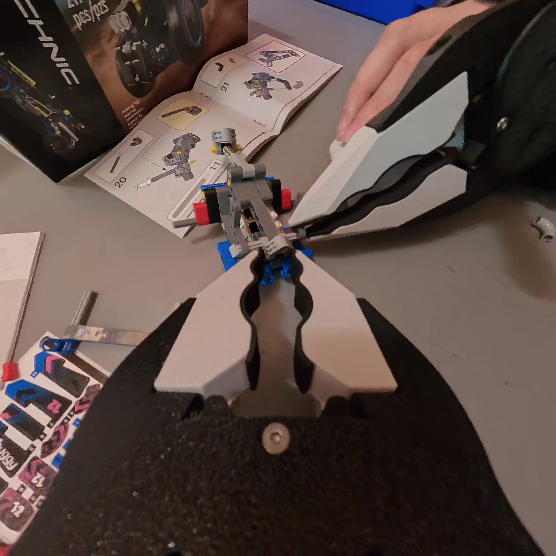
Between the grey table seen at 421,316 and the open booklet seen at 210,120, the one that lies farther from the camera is the open booklet.
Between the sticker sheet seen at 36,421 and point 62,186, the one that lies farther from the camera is point 62,186.
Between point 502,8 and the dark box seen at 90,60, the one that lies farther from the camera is the dark box seen at 90,60.
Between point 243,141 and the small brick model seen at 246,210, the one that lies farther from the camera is point 243,141.
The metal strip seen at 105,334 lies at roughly 13.4cm from the camera.
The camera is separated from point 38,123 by 15.2cm.
